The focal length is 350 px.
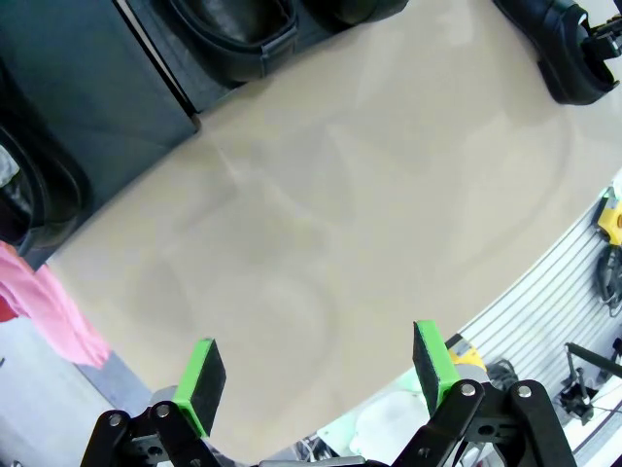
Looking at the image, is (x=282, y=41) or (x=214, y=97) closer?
(x=282, y=41)

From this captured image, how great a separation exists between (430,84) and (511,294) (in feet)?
1.449

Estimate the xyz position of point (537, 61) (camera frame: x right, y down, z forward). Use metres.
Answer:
(0.310, -0.246, 0.372)

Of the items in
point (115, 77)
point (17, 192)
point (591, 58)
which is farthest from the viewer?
point (591, 58)

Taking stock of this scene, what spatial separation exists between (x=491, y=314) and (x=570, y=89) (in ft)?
1.381

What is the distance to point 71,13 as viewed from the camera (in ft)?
0.635

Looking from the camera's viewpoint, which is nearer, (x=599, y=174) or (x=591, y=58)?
(x=591, y=58)

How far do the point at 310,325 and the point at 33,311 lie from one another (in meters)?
0.784

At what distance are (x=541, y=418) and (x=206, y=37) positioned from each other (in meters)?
0.246

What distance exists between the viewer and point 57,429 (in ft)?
4.223

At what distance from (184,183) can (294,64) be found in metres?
0.165

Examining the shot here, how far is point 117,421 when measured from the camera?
0.084 metres

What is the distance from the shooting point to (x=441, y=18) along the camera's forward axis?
1.121 ft

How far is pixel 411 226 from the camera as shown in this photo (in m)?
0.386

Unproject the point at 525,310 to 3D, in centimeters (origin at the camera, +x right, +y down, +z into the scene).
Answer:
(42.6, 14.1, 61.0)

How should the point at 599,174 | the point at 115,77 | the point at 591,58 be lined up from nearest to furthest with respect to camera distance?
the point at 115,77 < the point at 591,58 < the point at 599,174

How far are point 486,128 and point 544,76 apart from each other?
14.4 cm

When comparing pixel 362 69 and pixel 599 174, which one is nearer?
pixel 362 69

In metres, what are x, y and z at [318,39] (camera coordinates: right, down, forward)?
(0.004, -0.173, 0.271)

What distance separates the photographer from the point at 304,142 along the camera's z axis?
34.8 cm

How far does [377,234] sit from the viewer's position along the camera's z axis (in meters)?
0.381

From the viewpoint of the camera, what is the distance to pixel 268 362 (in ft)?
1.278

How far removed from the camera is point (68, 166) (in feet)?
0.804
